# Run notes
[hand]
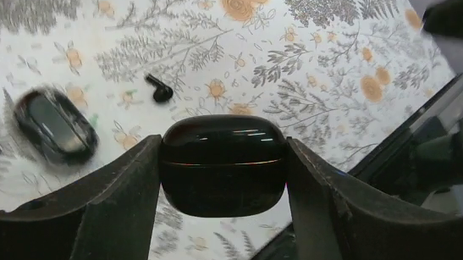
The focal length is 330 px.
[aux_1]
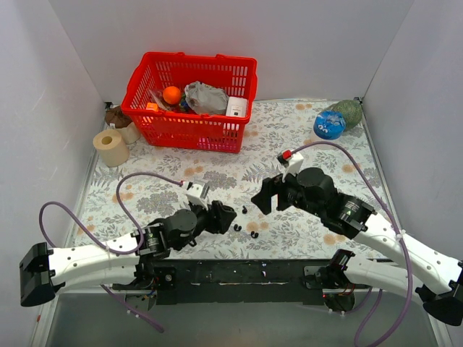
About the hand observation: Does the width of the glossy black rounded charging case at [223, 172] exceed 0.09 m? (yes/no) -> no
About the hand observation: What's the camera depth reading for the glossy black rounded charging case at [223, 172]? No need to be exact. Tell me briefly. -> About 0.13 m from the camera.
